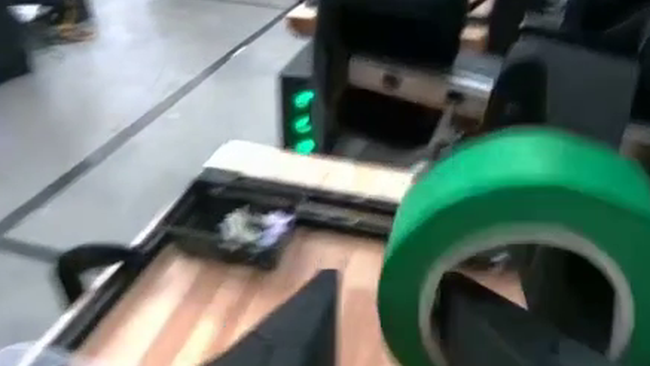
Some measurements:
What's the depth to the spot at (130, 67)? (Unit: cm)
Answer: Its depth is about 355.4 cm.
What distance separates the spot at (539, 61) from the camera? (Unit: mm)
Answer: Depth: 122 mm.
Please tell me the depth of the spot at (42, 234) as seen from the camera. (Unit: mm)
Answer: 1957 mm or so.
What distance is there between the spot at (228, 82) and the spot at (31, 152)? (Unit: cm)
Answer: Estimated: 131.3 cm.
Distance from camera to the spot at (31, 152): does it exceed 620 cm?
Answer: Nope.
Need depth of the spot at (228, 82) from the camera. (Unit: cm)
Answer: Roughly 338.5 cm.
